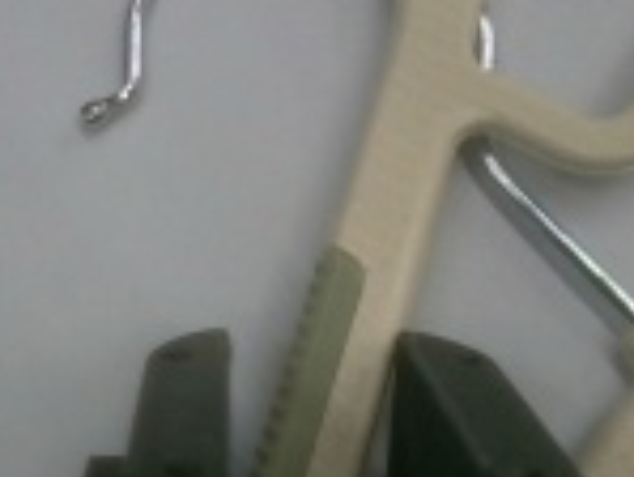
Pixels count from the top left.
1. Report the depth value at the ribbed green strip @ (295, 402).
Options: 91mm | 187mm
91mm
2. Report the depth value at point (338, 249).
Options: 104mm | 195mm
104mm
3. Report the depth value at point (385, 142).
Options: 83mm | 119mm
119mm
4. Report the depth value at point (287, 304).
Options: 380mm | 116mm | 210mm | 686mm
116mm
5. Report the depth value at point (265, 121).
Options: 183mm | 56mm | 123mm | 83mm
123mm
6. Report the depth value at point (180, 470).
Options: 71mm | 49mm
71mm
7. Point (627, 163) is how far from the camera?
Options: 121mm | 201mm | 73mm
121mm
